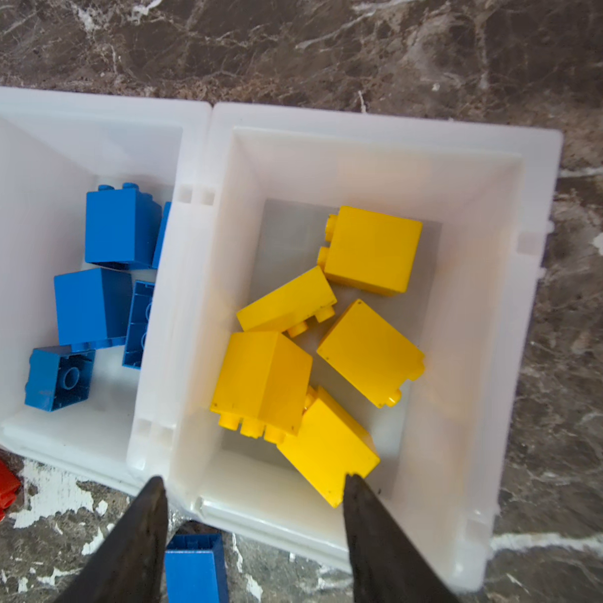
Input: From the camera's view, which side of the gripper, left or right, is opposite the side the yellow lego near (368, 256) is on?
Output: left
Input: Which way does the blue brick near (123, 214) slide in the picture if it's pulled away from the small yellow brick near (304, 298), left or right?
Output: left
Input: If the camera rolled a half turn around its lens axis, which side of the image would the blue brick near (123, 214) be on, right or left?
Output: right
